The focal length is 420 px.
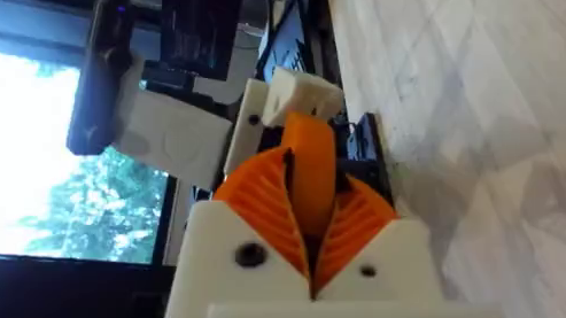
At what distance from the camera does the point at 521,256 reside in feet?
0.90

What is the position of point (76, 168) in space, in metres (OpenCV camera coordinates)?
(-1.544, 0.066, 3.239)

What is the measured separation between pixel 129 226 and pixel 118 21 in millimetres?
3164

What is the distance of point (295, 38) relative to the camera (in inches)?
33.41

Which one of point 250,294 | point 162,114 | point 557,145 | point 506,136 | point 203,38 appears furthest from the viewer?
point 203,38

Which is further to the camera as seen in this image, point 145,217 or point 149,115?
point 145,217

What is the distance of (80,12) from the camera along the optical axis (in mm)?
2972

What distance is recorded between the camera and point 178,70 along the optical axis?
213.9cm

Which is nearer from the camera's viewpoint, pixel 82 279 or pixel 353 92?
pixel 353 92

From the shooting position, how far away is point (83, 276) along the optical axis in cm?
137.2

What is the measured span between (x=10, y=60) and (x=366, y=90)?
3447 millimetres

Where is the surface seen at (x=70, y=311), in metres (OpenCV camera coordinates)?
(-0.627, 0.451, 1.299)

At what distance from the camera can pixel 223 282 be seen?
0.431ft

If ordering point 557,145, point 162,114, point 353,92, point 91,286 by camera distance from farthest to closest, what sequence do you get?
point 91,286, point 353,92, point 162,114, point 557,145

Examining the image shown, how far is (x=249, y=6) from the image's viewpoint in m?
2.25

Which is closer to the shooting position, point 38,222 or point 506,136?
point 506,136

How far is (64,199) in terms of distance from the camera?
3.18m

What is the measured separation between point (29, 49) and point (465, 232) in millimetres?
3559

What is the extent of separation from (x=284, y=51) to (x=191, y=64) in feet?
4.22

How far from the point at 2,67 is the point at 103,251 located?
1.55 m

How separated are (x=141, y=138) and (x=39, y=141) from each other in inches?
130.20

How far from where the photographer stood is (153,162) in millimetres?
339

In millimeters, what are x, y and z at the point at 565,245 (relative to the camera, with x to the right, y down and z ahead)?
(169, 52, 245)
